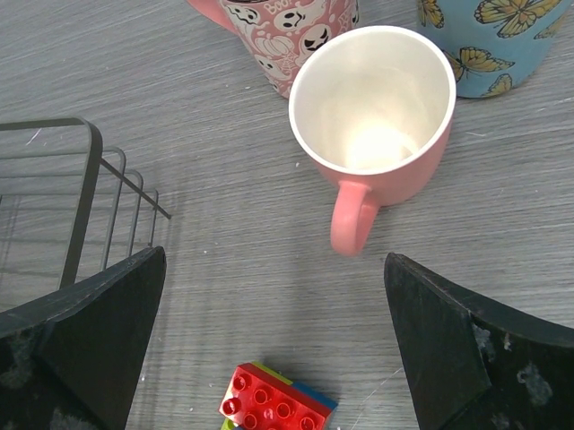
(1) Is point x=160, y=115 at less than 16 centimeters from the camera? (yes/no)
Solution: No.
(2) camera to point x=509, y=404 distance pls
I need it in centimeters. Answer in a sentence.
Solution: Measured from the camera, point x=509, y=404 is 7.0 centimeters away.
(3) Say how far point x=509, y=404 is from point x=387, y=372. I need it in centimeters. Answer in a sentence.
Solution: The straight-line distance between point x=509, y=404 and point x=387, y=372 is 19.8 centimeters.
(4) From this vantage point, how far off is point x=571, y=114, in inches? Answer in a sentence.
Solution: Point x=571, y=114 sits 10.2 inches from the camera.
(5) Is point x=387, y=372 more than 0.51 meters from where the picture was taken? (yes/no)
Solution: No.
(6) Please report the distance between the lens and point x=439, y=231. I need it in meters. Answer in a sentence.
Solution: The camera is separated from point x=439, y=231 by 0.266 meters.
